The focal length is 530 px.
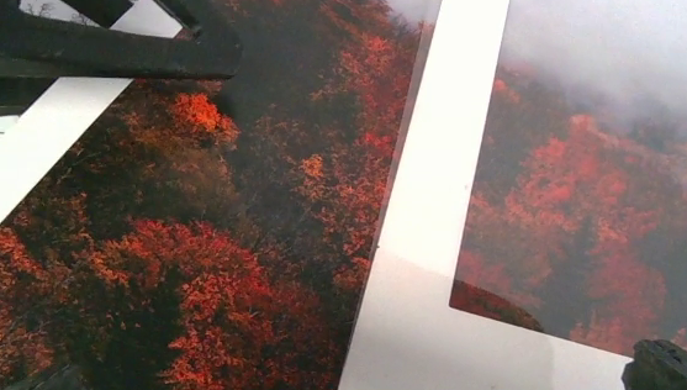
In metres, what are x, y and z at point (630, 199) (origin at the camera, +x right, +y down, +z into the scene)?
(0.094, 0.001, 0.176)

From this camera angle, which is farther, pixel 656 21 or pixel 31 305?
pixel 656 21

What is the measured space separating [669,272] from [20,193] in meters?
0.21

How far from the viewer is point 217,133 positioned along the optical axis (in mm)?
181

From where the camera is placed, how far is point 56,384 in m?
0.08

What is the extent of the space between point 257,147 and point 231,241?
0.112 ft

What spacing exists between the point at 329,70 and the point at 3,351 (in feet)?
0.45

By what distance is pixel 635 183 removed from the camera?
0.585ft

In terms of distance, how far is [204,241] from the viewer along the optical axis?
164mm

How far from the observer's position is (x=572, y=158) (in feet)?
0.60

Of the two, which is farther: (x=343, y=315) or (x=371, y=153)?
(x=371, y=153)

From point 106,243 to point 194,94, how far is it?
0.06 meters

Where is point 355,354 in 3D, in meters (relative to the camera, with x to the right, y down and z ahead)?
(0.003, 0.046, 0.151)

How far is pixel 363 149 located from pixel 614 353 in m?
0.10

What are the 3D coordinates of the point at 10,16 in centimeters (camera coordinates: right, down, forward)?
(-7.2, -3.9, 11.2)

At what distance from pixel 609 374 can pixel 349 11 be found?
15.2 cm

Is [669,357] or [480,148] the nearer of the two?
[669,357]

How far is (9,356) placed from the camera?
146 mm

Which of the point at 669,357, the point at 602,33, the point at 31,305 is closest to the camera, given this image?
the point at 669,357

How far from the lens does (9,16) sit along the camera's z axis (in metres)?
0.11

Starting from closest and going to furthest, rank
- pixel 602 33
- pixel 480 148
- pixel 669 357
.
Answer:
pixel 669 357, pixel 480 148, pixel 602 33

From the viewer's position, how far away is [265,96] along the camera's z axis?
188 mm

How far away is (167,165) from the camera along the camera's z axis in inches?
6.87
